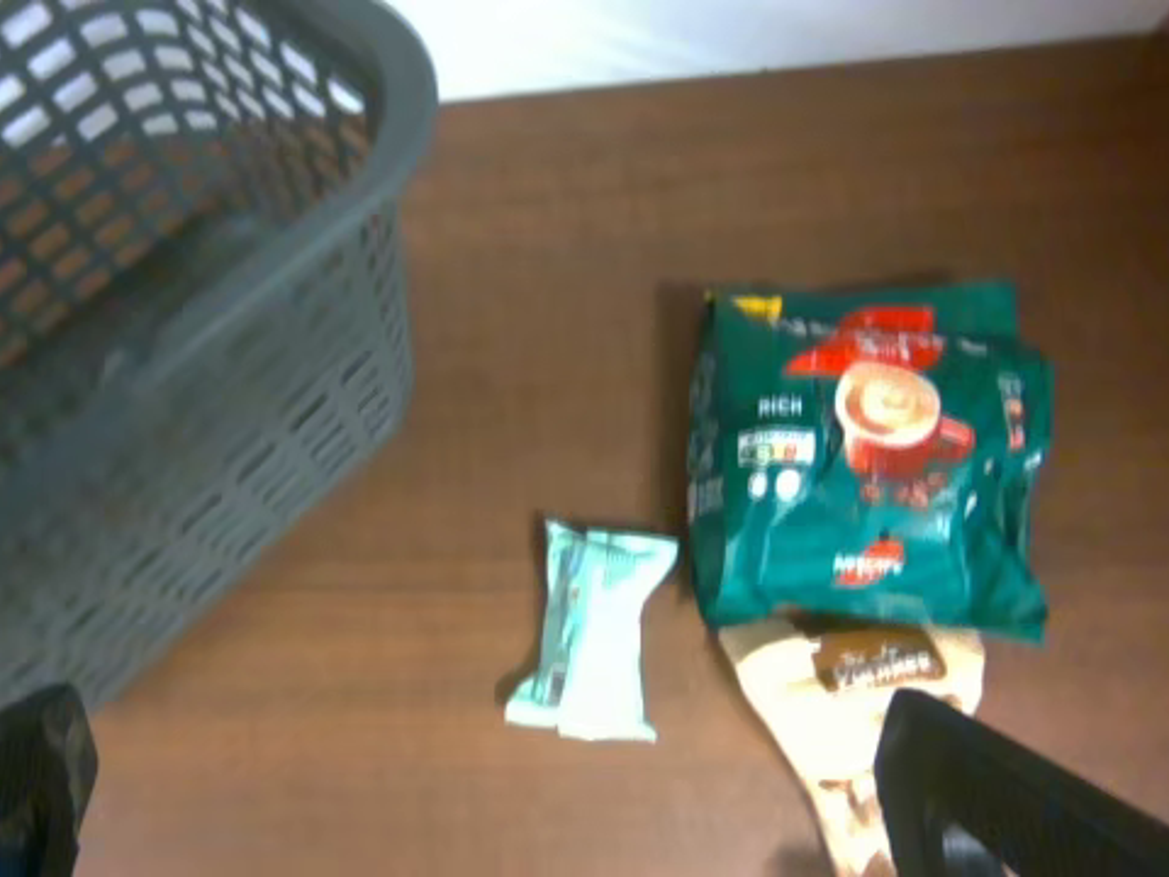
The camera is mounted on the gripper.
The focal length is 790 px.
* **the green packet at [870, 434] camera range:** 17.4 inches
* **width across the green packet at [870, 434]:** 7.7 inches
